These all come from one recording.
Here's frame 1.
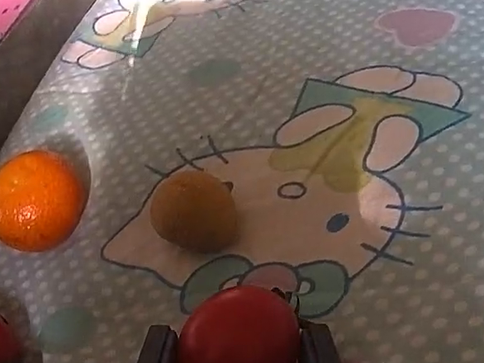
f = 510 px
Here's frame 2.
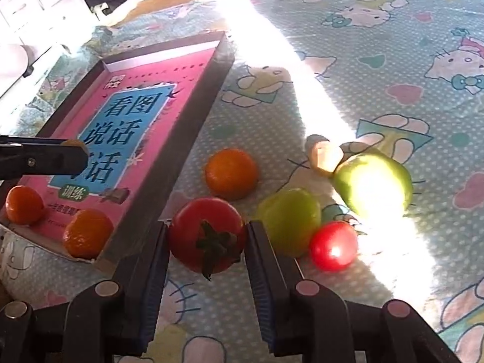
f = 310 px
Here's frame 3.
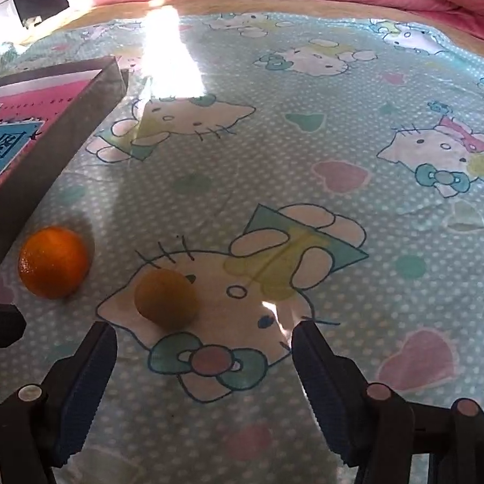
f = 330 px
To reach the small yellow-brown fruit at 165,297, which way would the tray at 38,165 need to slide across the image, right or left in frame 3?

right

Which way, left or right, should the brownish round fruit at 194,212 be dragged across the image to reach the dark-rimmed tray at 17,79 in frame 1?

left

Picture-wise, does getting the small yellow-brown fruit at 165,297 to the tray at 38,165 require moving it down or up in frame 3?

up

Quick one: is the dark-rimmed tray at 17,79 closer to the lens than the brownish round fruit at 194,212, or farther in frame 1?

farther

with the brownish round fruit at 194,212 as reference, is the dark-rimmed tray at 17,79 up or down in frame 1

up

